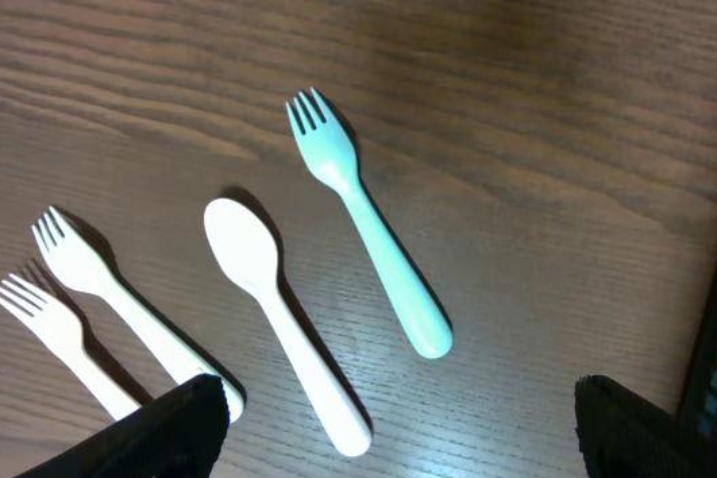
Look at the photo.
Sideways move to line up with the white spoon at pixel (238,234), please. Answer in meters.
Left by 0.083 m

Which would be closer to the fingertips, the smaller white fork at pixel (41,311) or the pale plastic fork at pixel (326,146)?
The pale plastic fork

How far is it, along the gripper's heading, from the fingertips to the white spoon, in meters?
0.142 m

